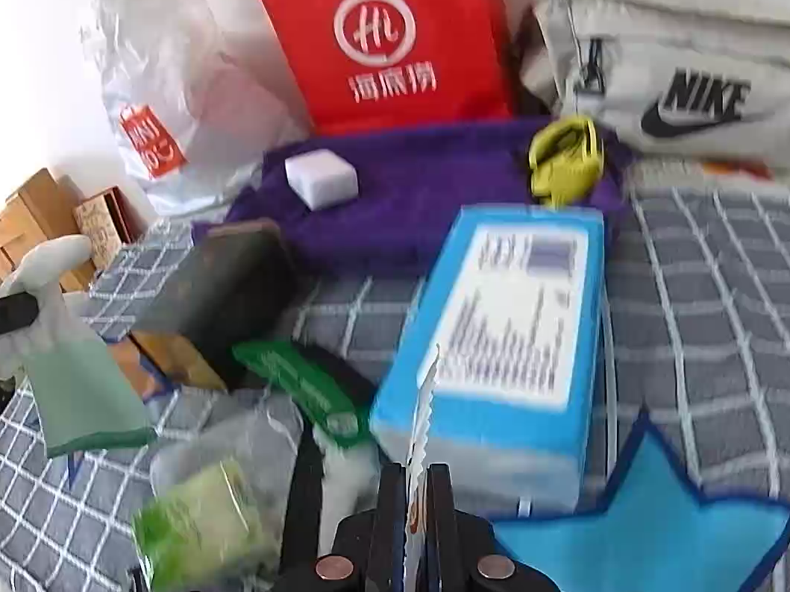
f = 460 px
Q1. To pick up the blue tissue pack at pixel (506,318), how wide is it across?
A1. 9 centimetres.

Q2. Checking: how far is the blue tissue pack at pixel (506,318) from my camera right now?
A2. 21 centimetres.

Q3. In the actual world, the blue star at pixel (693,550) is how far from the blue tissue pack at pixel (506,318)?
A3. 14 centimetres.

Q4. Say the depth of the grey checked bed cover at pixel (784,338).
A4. 22 centimetres.

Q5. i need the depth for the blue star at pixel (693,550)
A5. 16 centimetres.

